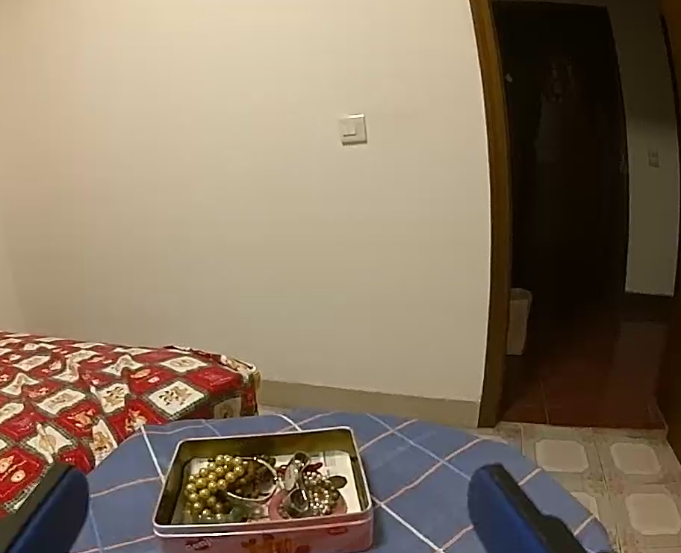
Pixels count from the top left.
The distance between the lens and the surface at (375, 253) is 157 centimetres.
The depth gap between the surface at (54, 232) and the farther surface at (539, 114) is 72 centimetres.
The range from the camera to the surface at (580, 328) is 256 centimetres.
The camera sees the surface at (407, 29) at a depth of 135 centimetres.
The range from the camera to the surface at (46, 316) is 211 centimetres.
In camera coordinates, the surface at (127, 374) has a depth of 72 centimetres.
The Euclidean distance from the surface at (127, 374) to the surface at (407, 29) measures 132 centimetres.
